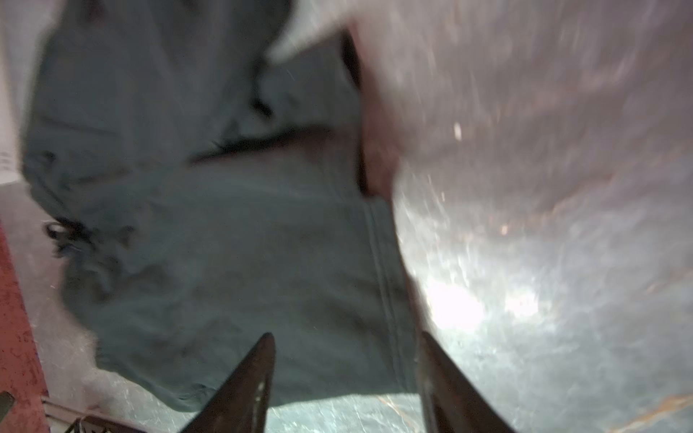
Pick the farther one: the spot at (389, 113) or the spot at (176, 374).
The spot at (176, 374).

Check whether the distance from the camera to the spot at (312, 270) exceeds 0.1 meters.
Yes

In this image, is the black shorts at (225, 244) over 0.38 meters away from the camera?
No

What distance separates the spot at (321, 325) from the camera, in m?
Looks like 0.201 meters.

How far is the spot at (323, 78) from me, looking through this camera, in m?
That's 0.170 meters.

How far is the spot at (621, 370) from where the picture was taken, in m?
Maybe 0.141 meters.

